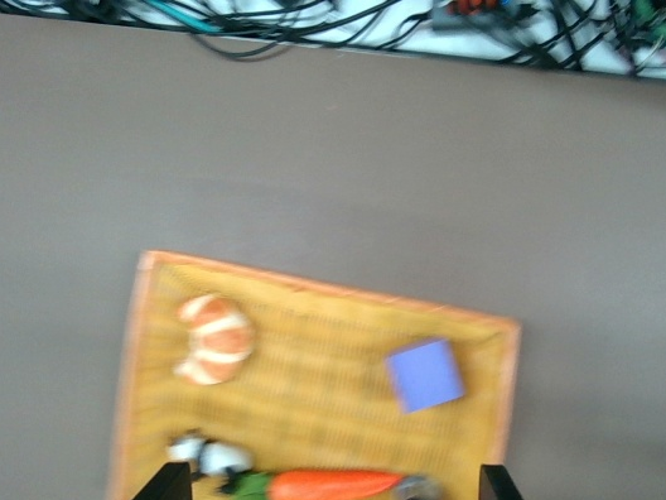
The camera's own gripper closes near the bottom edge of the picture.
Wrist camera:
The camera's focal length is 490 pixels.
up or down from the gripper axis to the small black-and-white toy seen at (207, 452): Down.
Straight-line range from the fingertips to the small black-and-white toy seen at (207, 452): 16.9 in.
